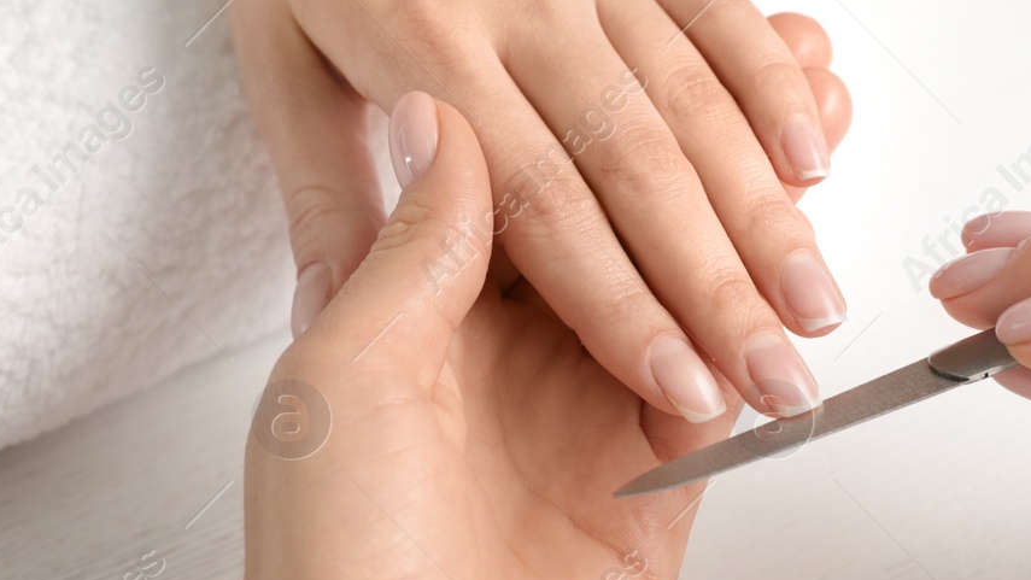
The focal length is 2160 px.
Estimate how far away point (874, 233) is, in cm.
49.2
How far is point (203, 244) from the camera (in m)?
0.450
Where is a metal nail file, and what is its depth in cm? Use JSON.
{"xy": [835, 412], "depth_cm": 40.5}
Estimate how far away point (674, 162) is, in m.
0.433
